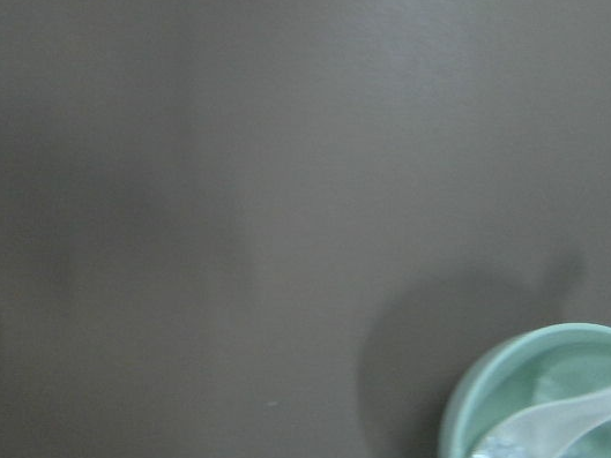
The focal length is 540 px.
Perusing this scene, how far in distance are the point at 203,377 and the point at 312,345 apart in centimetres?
5.7

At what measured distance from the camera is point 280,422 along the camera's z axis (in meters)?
0.27

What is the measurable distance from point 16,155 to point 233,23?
0.13 m

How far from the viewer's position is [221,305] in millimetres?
274

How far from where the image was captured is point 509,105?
12.24 inches

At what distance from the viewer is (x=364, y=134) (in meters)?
0.29

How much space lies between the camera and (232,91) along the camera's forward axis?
0.29 meters

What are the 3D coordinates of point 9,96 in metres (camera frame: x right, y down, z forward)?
(-0.145, -0.065, 0.270)

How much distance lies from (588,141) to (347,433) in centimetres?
22.1

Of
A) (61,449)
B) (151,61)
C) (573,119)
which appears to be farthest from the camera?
(573,119)

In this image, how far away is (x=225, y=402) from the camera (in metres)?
0.27

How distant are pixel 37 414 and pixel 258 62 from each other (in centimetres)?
20.6

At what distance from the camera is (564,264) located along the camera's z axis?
0.31 metres

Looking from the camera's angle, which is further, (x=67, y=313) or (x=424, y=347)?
(x=424, y=347)

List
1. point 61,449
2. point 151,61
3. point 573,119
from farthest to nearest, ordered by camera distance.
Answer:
point 573,119 > point 151,61 > point 61,449

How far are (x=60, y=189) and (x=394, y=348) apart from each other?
0.19m

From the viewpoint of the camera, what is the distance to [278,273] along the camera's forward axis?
0.28m

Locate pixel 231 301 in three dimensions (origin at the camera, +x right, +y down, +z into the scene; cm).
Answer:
(-3.8, 3.7, 27.5)

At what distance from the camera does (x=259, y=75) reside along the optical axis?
29.0 cm

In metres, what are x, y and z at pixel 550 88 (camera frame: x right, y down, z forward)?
(0.147, -0.085, 0.316)

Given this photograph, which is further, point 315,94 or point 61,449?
point 315,94

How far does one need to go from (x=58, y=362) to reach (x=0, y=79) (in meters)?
0.14

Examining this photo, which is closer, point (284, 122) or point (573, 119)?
point (284, 122)
